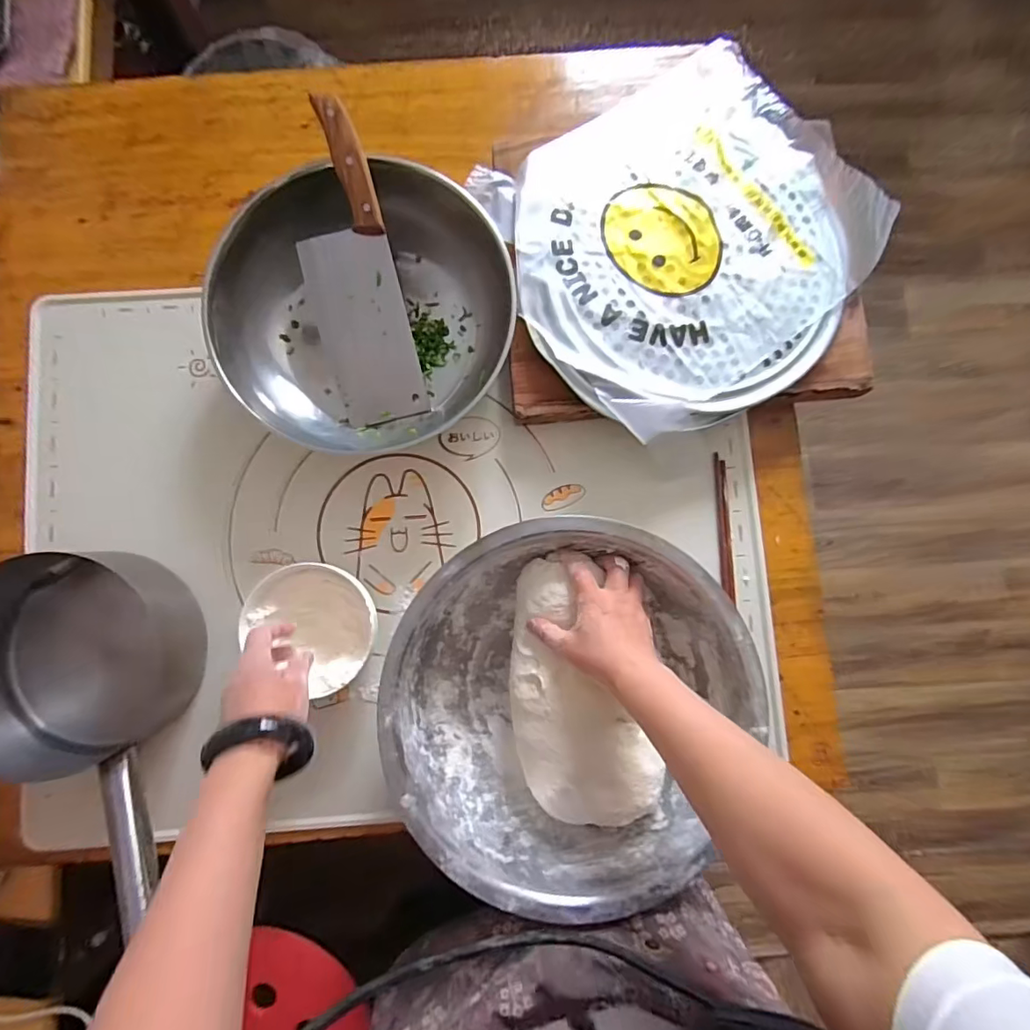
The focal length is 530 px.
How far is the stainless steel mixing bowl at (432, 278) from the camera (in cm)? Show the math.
Edges: (202, 303), (517, 303)
Real span ~ 33.7 cm
Span in the image = 517 - 202 = 315 px
Distance = focal length * real span / span in the image = 530 * 33.7 / 315 = 56.7 cm
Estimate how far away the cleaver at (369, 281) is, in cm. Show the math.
Edges: (311, 94), (394, 419)
Real span ~ 35.2 cm
Span in the image = sqrt((394 - 311)**2 + (419 - 94)**2) = 335 px
Distance = focal length * real span / span in the image = 530 * 35.2 / 335 = 55.7 cm
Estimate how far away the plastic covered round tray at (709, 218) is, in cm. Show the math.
Edges: (534, 347), (862, 171)
Real span ~ 39.7 cm
Span in the image = sqrt((862 - 534)**2 + (347 - 171)**2) = 372 px
Distance = focal length * real span / span in the image = 530 * 39.7 / 372 = 56.6 cm
